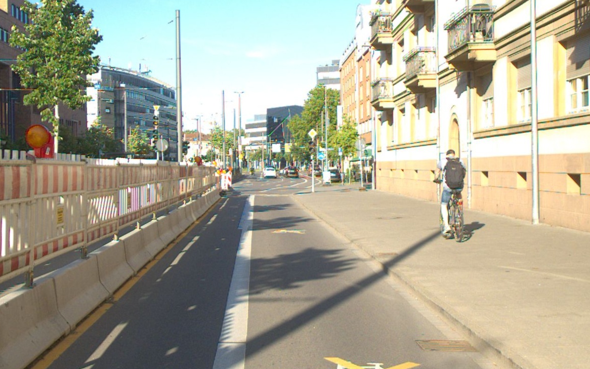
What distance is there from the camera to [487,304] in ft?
29.4

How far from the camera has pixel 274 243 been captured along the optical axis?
16885mm

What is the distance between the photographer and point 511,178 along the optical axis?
882 inches

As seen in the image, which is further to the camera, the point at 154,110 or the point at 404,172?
the point at 154,110

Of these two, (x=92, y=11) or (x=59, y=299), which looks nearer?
(x=59, y=299)

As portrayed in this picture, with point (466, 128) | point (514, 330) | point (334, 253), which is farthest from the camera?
point (466, 128)

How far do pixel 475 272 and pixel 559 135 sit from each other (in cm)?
835

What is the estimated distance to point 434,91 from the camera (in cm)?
3234

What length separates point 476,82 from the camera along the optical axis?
25.9 meters

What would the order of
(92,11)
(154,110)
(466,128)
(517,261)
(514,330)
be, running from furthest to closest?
(154,110)
(466,128)
(92,11)
(517,261)
(514,330)

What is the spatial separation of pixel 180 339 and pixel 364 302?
289 cm

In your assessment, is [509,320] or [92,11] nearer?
[509,320]

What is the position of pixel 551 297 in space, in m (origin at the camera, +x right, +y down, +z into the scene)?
(2.87, 1.20, 9.23)

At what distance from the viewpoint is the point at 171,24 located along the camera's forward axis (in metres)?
45.7

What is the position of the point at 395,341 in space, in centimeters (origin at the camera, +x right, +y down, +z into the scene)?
(93, 137, 756)

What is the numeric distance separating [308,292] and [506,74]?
1420cm

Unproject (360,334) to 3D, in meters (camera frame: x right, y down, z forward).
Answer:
(0.62, 1.36, 7.84)

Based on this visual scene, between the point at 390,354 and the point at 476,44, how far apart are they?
1766cm

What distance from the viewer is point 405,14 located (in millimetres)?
38756

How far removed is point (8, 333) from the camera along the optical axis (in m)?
6.06

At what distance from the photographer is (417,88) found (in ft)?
111

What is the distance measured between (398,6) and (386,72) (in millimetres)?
4879

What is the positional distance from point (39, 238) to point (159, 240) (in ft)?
26.0
